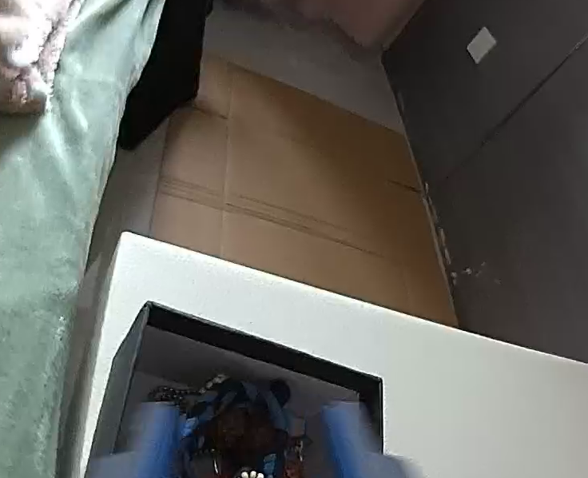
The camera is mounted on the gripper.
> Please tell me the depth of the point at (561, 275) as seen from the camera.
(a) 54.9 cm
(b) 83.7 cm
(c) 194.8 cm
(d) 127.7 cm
b
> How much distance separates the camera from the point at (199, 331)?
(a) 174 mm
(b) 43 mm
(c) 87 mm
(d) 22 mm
a
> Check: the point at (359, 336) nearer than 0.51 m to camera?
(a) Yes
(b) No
a
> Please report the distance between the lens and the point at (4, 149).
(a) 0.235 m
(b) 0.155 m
a
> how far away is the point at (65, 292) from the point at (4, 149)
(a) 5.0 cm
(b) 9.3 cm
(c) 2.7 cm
b
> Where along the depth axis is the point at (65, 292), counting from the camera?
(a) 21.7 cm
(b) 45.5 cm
a
